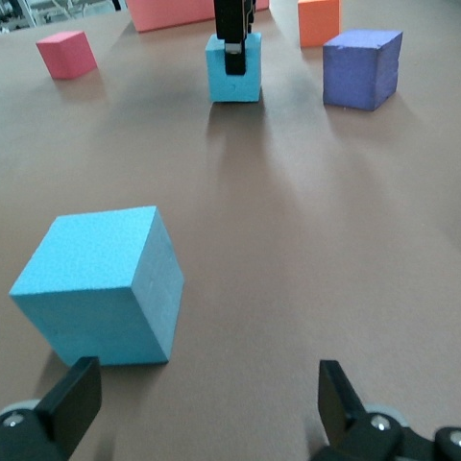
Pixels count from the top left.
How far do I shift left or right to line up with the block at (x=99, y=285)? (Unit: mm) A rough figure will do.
Left: 51 mm.

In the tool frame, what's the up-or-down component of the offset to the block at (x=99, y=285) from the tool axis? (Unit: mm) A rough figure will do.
Up: 35 mm.

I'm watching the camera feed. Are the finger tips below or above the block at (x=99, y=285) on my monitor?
Below.

